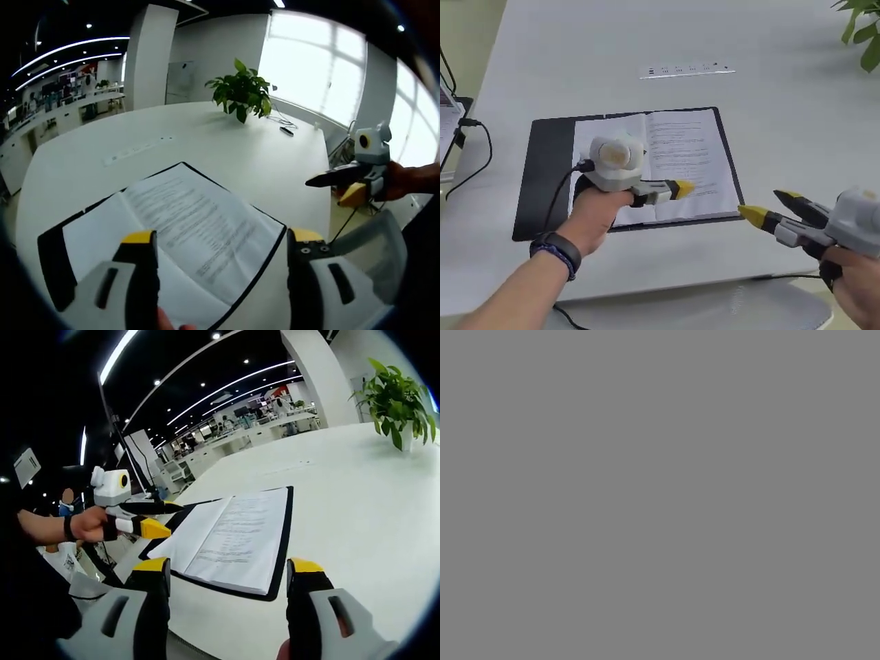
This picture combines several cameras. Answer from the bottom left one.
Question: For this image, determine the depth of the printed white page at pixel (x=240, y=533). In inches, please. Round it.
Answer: Around 13 inches.

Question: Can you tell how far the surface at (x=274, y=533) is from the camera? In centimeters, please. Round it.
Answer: Around 27 centimeters.

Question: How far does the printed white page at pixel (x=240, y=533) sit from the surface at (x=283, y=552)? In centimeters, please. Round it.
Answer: Around 11 centimeters.

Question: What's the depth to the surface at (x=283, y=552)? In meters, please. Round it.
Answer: Around 0.23 meters.

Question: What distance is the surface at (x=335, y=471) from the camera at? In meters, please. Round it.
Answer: Around 0.35 meters.

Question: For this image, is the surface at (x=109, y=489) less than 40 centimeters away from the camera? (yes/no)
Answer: Yes.

